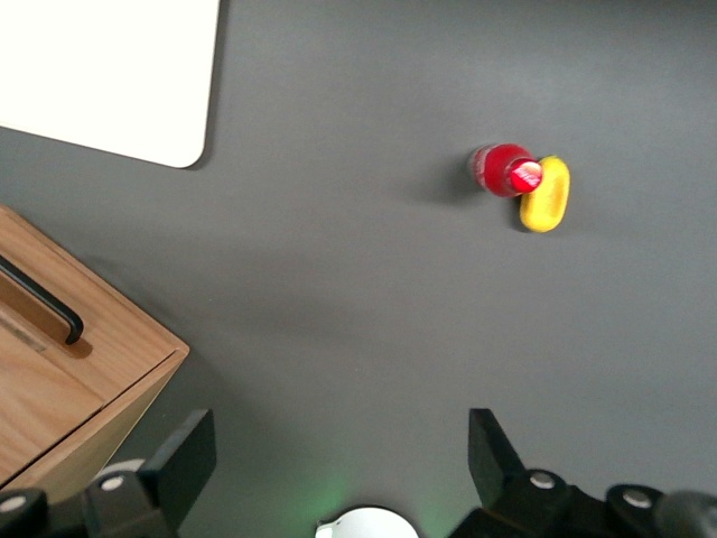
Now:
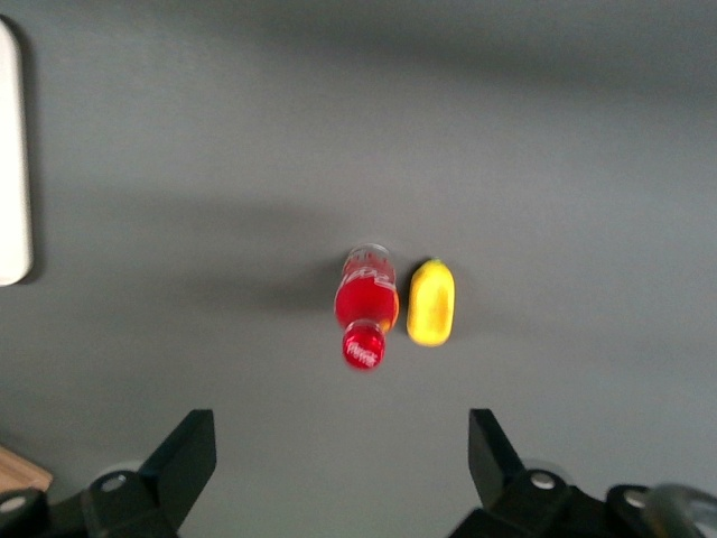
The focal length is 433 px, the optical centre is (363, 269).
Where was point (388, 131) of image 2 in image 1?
[518, 44]
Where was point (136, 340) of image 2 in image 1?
[278, 224]
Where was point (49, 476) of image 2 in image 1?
[186, 348]
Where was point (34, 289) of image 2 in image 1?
[199, 175]
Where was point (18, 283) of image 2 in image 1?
[189, 167]
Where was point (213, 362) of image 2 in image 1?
[342, 248]
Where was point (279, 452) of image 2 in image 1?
[389, 337]
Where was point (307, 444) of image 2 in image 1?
[415, 330]
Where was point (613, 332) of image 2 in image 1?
[702, 237]
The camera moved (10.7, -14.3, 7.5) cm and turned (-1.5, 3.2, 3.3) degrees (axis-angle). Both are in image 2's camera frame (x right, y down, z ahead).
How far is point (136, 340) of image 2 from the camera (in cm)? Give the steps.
Match in image 1: (278, 224)
Lens distortion: small
Without the rotation = (278, 224) rotated by (1.5, -3.2, -3.3) degrees = (249, 218)
Disparity in y = 218 - 340 = -122 px
Pixels from centre = 218 - 269 = -51 px
Depth = (focal length × move down - pixels from centre × move ahead) / disparity = (433 × (-14.3) - (-51) × 7.5) / (-122) = (-6191.9 - (-382.5)) / (-122) = -5809.4 / (-122) = 47.6 cm
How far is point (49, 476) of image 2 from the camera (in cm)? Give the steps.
Match in image 1: (186, 348)
Lens distortion: small
Without the rotation = (186, 348) rotated by (1.5, -3.2, -3.3) degrees = (163, 349)
Disparity in y = 349 - 476 = -127 px
Pixels from centre = 349 - 269 = 80 px
Depth = (focal length × move down - pixels from centre × move ahead) / disparity = (433 × (-14.3) - 80 × 7.5) / (-127) = (-6191.9 - 600) / (-127) = -6791.9 / (-127) = 53.5 cm
